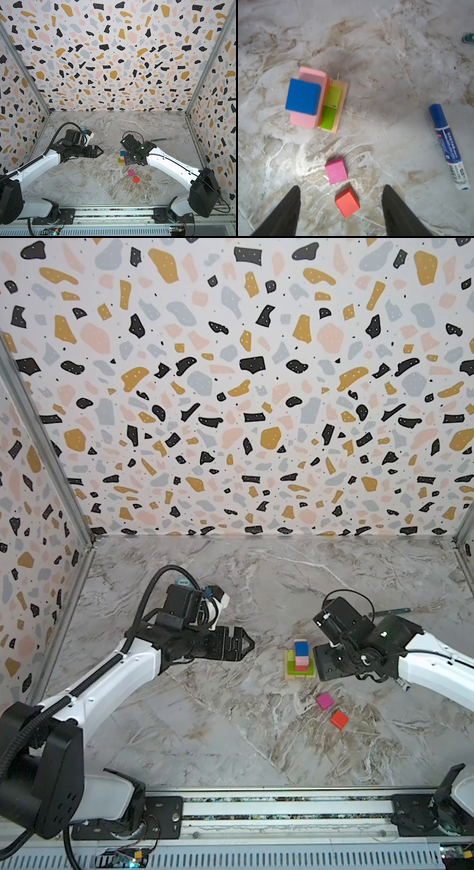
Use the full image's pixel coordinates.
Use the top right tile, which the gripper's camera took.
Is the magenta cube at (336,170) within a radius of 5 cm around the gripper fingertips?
no
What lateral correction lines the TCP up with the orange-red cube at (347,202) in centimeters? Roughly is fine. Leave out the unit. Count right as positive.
1
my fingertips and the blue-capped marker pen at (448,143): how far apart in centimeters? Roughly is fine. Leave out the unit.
19
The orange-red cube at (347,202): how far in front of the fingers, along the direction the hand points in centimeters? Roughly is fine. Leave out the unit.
7
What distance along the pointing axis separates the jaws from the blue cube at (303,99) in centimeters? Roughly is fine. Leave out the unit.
6
